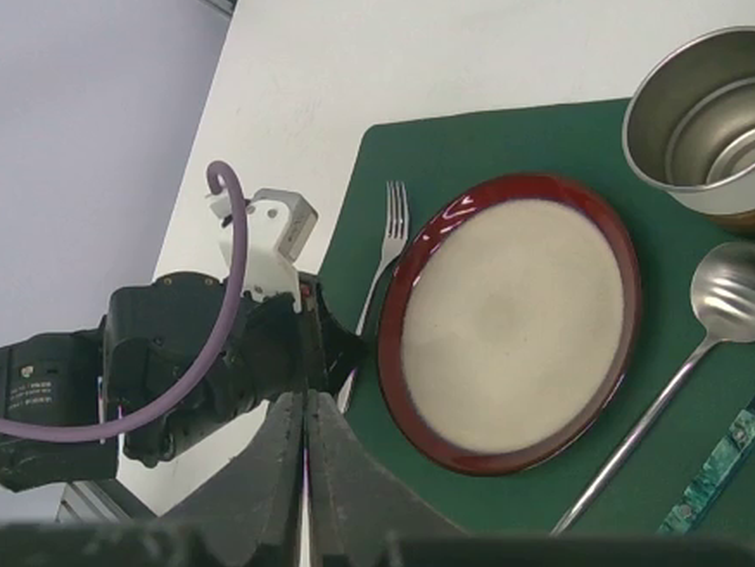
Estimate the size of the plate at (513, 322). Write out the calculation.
Actual size ≈ 19.8 cm
Edge pixels: (471, 475), (546, 174)
Size in pixels = √((546 - 471)² + (475 - 174)²) = 310 px
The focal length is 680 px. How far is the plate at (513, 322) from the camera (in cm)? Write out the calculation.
Distance from the camera = focal length × actual size / size in pixels = 680 × 19.8 / 310 = 43.4 cm
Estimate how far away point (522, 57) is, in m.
0.504
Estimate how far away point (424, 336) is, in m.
0.495
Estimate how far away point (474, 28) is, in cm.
55.5
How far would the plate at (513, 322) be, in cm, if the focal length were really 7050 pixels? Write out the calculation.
Distance from the camera = focal length × actual size / size in pixels = 7050 × 19.8 / 310 = 450.3 cm
